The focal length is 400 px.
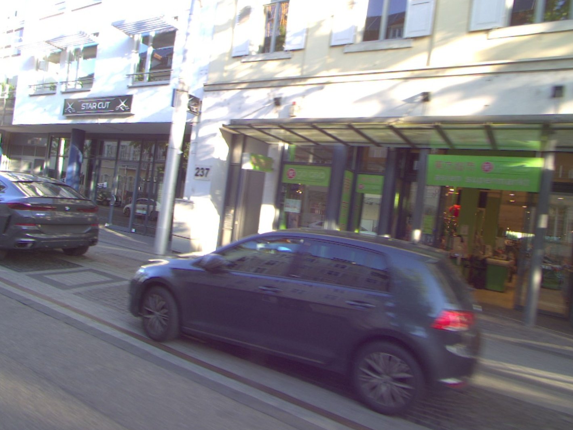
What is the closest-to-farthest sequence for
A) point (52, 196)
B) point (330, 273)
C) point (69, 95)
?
1. point (330, 273)
2. point (52, 196)
3. point (69, 95)

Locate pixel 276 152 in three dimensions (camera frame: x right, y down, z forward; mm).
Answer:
(-246, -1484, 9835)

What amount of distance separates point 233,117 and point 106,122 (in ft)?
18.6

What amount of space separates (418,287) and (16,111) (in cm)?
1909

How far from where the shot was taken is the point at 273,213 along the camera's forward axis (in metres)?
9.87

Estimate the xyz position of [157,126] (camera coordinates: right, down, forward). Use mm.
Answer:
(-4172, -2750, 12874)

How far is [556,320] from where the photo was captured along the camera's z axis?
7970mm

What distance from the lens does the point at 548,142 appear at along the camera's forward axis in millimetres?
6302

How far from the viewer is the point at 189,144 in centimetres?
1137

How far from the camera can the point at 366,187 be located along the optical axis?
9609 mm

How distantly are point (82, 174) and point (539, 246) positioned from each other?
1590cm

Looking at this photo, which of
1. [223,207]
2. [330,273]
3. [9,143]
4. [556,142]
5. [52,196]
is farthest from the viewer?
[9,143]

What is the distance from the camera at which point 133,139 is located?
15.0 meters

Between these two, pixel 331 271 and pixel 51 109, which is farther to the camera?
pixel 51 109

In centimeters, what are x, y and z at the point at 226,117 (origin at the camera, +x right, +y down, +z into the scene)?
(-163, -255, 1080)

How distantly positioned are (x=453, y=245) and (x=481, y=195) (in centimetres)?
242

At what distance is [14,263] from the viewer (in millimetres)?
7711

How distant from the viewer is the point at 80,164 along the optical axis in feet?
53.0

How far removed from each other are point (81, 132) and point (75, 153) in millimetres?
843

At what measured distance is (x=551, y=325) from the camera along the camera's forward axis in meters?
7.52

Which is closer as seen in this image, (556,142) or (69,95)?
(556,142)

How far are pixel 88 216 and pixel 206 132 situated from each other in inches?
160

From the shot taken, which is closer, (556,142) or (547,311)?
(556,142)
